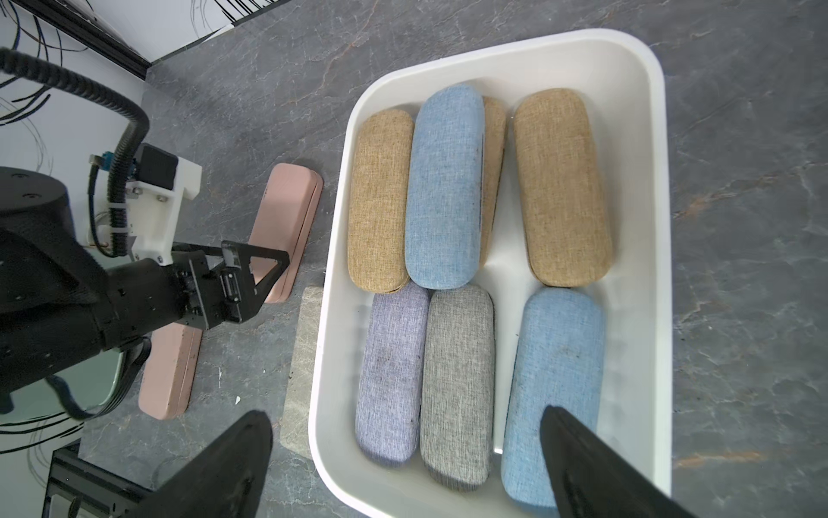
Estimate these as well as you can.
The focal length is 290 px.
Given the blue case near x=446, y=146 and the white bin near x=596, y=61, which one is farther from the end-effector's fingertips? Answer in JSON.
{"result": "white bin"}
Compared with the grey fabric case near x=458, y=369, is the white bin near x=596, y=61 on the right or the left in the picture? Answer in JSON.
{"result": "right"}
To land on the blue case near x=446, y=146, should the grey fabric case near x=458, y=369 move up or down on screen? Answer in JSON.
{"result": "up"}
